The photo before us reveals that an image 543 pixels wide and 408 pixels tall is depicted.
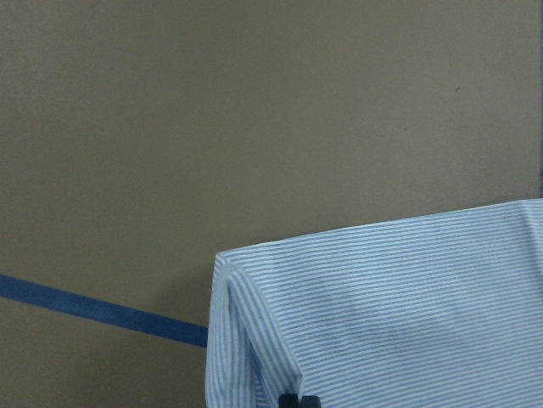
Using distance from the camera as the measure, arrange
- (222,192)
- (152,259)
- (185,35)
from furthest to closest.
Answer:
(185,35) > (222,192) > (152,259)

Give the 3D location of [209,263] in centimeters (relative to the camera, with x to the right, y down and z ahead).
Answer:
(-3.4, 3.1, 21.3)

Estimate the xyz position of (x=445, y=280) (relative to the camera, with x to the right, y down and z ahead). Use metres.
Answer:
(0.107, 0.045, 0.242)

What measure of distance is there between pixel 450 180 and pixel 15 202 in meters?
0.26

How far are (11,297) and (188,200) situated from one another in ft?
0.32

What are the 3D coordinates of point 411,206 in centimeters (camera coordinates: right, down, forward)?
(8.9, 0.0, 25.4)

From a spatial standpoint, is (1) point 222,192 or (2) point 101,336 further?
(1) point 222,192

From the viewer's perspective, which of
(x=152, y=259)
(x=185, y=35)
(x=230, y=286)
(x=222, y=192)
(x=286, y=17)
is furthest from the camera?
(x=286, y=17)

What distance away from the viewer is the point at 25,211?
0.20 meters

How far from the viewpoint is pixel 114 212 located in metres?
0.21

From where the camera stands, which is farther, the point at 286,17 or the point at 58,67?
the point at 286,17

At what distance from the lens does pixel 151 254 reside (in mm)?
207

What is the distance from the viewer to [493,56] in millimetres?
311

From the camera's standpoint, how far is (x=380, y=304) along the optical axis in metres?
0.22

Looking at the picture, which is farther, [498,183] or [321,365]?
[498,183]

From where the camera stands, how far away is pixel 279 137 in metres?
0.25

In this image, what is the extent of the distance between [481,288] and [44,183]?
26.2 cm

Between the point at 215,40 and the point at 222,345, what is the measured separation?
0.19m

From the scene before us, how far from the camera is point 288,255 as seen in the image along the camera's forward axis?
0.722 feet

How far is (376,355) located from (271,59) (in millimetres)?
194

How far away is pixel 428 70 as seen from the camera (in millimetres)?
291

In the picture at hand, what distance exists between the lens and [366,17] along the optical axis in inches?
11.48

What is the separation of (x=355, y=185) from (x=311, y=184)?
1.16 inches
